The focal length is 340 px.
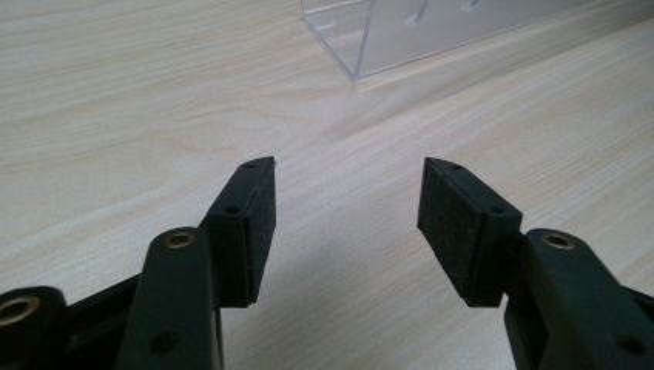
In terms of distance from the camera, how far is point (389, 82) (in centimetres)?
18.8

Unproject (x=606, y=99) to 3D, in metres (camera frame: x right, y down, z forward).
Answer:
(0.169, -0.052, 0.201)

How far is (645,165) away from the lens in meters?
0.175

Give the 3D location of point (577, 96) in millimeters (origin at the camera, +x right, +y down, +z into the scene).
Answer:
(151, -54, 200)

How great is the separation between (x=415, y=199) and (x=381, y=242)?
27mm

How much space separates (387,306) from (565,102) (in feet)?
0.547

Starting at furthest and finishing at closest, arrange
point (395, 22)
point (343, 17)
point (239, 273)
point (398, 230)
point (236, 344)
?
point (343, 17), point (395, 22), point (398, 230), point (236, 344), point (239, 273)

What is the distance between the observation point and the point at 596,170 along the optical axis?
170 millimetres

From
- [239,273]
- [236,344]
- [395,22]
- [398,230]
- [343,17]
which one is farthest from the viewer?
[343,17]

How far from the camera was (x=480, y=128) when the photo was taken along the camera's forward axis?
0.177m

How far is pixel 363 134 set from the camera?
16.6cm

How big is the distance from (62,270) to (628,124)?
0.286 m

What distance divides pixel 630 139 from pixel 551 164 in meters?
0.058

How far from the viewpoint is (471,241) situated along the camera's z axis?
73 mm

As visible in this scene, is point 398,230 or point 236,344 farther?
point 398,230

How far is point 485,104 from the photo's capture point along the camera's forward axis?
18.8cm

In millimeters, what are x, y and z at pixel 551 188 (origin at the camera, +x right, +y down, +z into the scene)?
(109, 2, 161)

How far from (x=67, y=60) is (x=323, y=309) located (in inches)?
7.10

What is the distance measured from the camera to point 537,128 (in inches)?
7.16

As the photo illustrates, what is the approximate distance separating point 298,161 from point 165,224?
6.1 cm

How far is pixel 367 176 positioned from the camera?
6.06 inches

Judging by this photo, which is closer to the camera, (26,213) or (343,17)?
(26,213)

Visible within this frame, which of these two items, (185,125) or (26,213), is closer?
(26,213)
